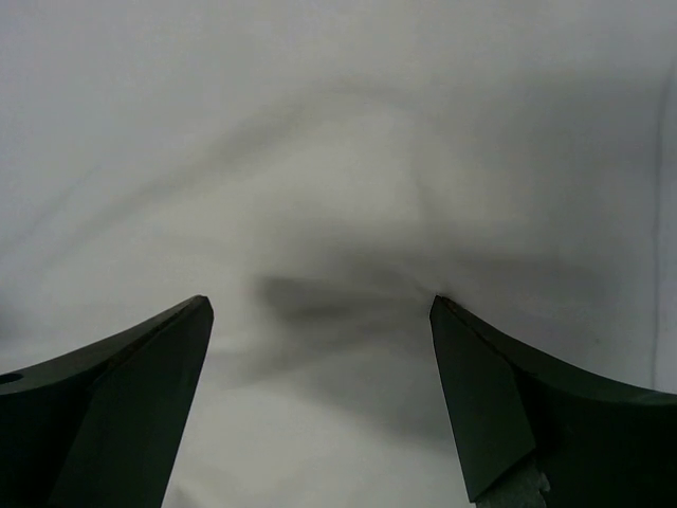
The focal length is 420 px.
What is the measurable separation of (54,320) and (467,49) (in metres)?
0.260

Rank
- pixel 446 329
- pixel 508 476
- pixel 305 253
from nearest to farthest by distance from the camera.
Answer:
1. pixel 508 476
2. pixel 446 329
3. pixel 305 253

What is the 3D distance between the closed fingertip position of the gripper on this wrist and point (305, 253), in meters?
0.024

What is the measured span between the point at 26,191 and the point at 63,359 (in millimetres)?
165

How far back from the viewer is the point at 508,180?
0.126 meters

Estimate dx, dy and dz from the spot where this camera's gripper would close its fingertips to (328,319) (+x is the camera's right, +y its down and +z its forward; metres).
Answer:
(0.002, 0.007, 0.020)

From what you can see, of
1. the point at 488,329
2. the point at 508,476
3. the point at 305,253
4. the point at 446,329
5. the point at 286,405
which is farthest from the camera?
the point at 286,405

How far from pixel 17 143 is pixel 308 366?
0.175 metres

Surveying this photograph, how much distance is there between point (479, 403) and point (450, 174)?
0.227 ft

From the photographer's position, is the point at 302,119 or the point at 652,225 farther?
the point at 302,119

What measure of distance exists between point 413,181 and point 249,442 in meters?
0.166

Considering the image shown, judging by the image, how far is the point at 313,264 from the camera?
16.2 cm

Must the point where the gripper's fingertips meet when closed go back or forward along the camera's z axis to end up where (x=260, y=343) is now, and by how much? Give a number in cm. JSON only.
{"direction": "forward", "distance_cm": 3.9}

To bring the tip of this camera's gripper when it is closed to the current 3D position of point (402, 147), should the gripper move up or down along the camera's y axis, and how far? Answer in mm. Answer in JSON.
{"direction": "up", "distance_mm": 53}

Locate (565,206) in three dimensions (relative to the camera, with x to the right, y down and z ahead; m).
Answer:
(0.068, -0.016, 0.123)

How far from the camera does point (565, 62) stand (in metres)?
0.110

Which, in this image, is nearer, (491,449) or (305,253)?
(491,449)

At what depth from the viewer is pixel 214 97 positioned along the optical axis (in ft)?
0.493

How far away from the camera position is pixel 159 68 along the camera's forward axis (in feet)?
0.504

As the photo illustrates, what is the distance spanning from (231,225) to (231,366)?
7.4cm

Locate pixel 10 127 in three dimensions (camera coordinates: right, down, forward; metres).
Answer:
(-0.156, -0.063, 0.194)

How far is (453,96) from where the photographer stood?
12.2 centimetres

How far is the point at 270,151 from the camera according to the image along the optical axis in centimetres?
15.1

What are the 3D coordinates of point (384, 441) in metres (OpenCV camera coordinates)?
(0.020, 0.081, 0.185)

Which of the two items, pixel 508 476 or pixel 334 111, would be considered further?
pixel 334 111

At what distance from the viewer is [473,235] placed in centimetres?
13.6

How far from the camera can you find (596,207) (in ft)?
0.393
